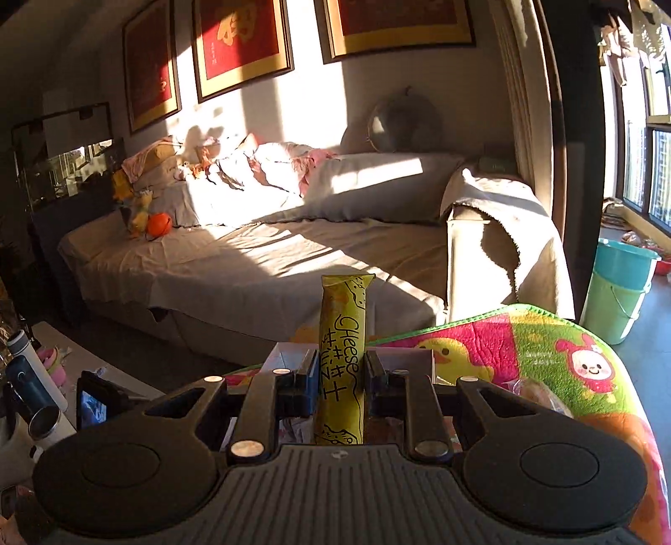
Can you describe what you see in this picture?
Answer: A black gripper holds up a yellow packet in a sunlit living room, with a cloth-covered sofa, framed red pictures on the wall, a colourful play mat and a bucket by the window.
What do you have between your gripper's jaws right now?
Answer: A long, thin yellow packet.
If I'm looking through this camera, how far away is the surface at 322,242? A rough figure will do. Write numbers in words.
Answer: One hundred eleven centimetres
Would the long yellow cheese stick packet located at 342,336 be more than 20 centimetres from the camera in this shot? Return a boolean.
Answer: False
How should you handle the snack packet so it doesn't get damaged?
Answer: Hold it upright with a light, even grip so the contents aren't crushed and the wrapper doesn't tear.
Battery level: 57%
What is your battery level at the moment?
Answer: My battery level is 57%.
